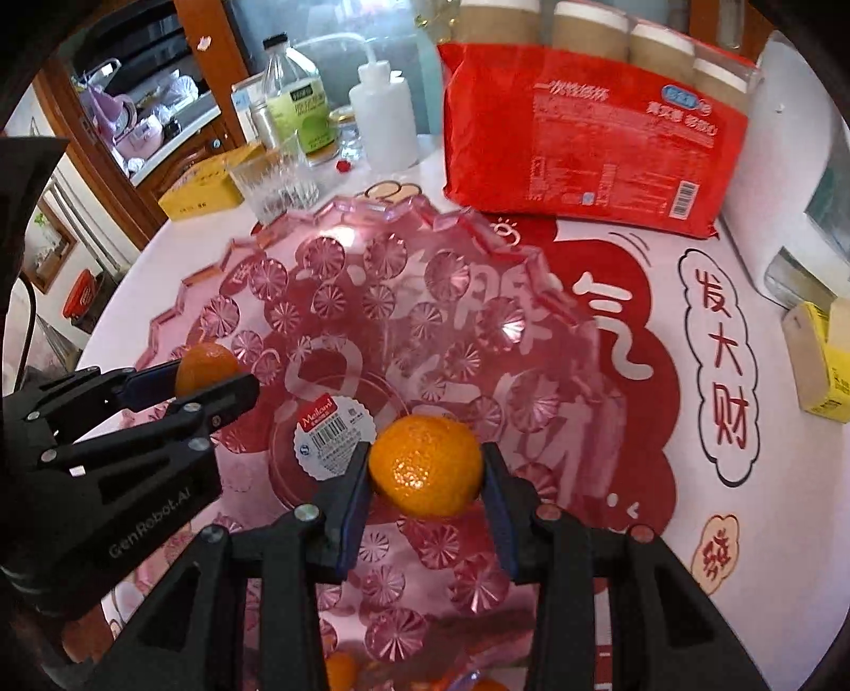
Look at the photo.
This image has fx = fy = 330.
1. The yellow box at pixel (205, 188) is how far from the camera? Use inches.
12.1 inches.
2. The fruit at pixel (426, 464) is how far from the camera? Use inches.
3.8 inches.
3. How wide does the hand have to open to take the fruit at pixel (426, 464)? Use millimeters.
38 millimeters.
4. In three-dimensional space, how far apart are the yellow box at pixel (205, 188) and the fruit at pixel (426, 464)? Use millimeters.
447 millimeters.
